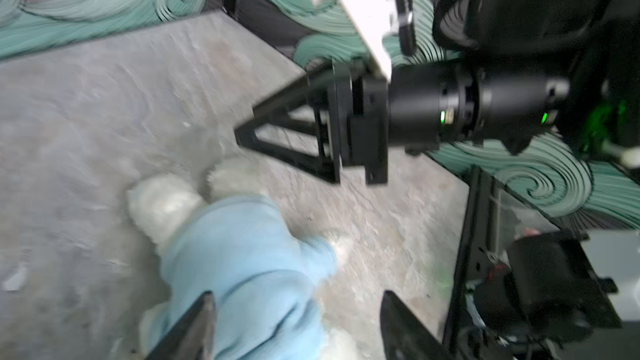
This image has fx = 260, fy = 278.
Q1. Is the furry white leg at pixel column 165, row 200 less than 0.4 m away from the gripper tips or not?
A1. yes

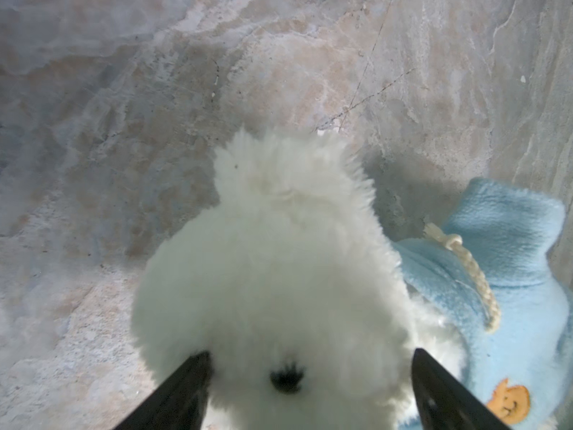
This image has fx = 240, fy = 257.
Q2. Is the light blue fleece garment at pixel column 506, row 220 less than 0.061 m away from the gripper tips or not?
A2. no

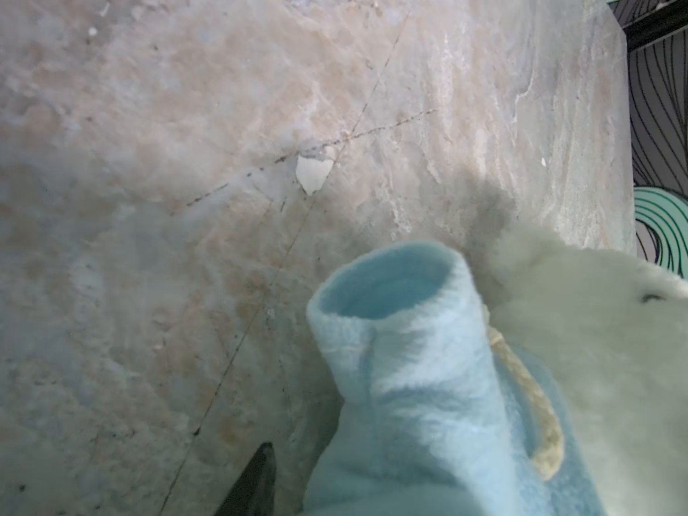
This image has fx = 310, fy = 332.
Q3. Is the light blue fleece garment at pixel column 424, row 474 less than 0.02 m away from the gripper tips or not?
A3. no

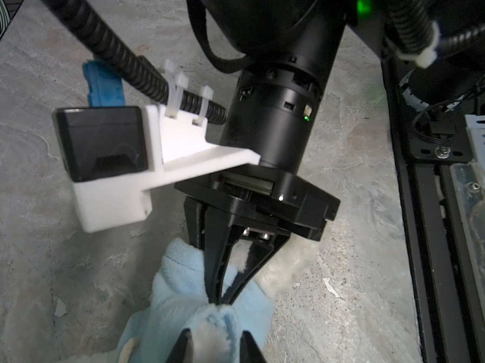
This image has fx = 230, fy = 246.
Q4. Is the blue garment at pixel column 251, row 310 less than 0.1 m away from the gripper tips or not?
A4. yes

